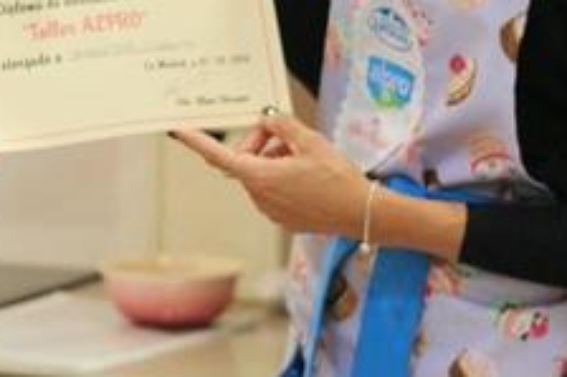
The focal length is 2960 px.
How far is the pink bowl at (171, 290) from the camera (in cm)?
333.2
